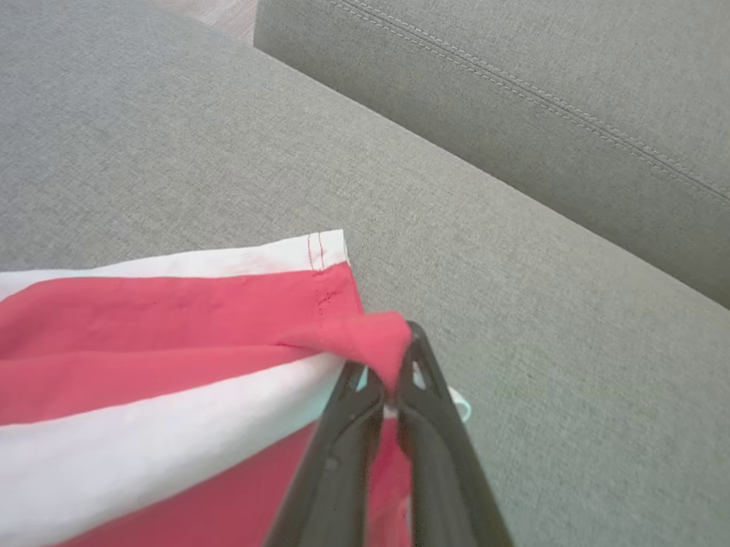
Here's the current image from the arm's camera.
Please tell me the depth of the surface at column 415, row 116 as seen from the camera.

About 15.2 inches.

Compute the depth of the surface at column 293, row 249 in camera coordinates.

Around 8.4 inches.

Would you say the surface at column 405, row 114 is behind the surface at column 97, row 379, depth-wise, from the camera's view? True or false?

true

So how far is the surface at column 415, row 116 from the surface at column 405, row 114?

Roughly 0.4 inches in a straight line.

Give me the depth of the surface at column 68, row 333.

About 6.8 inches from the camera.

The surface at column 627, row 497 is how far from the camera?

6.8 inches, roughly.

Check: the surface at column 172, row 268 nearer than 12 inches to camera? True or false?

true

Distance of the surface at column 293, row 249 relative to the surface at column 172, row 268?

Somewhere around 2.2 inches.

